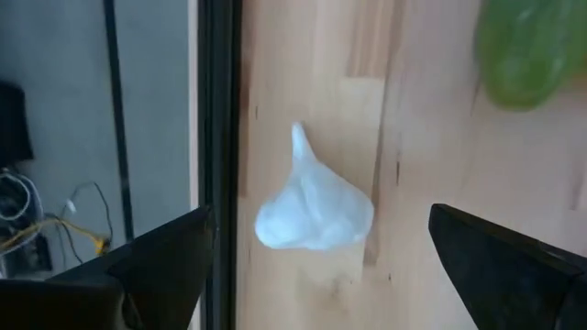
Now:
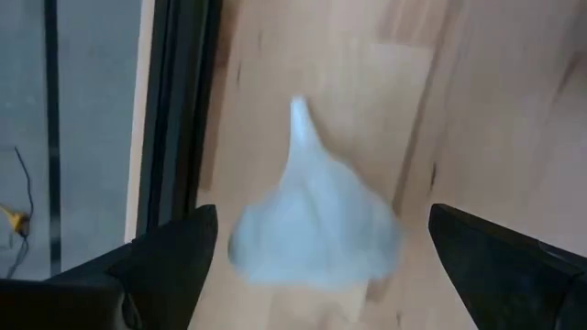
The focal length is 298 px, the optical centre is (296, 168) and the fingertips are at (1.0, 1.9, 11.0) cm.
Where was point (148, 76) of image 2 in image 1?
[197, 115]
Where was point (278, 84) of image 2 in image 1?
[282, 115]
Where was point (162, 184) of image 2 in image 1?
[213, 197]
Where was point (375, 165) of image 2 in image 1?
[355, 167]
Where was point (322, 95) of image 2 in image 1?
[312, 120]
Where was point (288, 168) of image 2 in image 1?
[292, 173]
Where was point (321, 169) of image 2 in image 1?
[310, 170]
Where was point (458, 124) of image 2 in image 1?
[409, 132]
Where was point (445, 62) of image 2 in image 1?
[393, 87]
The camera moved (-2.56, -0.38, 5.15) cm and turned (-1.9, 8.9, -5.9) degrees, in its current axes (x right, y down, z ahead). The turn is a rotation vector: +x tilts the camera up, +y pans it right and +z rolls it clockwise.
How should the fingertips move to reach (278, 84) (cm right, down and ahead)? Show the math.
Match in image 1: (282, 115)
Lens distortion: small
With the camera's turn undone = (282, 115) rotated by (1.9, -8.9, 5.9) degrees = (241, 100)
Parallax in x = 241 - 278 = -37 px
Pixels from centre = 241 - 296 = -55 px
Depth = (focal length * move right - pixels from centre * move ahead) / parallax = (298 * (-2.56) - (-55) * 5.15) / (-37) = (-762.88 - (-283.25)) / (-37) = -479.63 / (-37) = 13.0 cm
Right of the camera = (x - centre x) * depth / focal length = (278 - 296) * 13.0 / 298 = -0.8 cm
Down from the camera = (y - centre y) * depth / focal length = (84 - 168) * 13.0 / 298 = -3.7 cm
From the fingertips = (right, down, depth) - fingertips = (-0.8, -3.7, 13.0) - (1.0, 1.9, 11.0) = (-1.8, -5.6, 2.0) cm
Between the fingers? no
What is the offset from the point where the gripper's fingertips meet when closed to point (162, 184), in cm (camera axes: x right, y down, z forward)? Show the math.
Match in image 1: (213, 197)
Lens distortion: small
With the camera's turn undone = (213, 197) rotated by (1.9, -8.9, 5.9) degrees = (159, 177)
Parallax in y = 177 - 184 = -7 px, too small to triangulate
Estimated depth ~ 14.6 cm
Right of the camera = (x - centre x) * depth / focal length = (162 - 296) * 14.6 / 298 = -6.6 cm
Down from the camera = (y - centre y) * depth / focal length = (184 - 168) * 14.6 / 298 = 0.8 cm
From the fingertips = (right, down, depth) - fingertips = (-6.6, 0.8, 14.6) - (1.0, 1.9, 11.0) = (-7.6, -1.1, 3.6) cm
Between the fingers? no
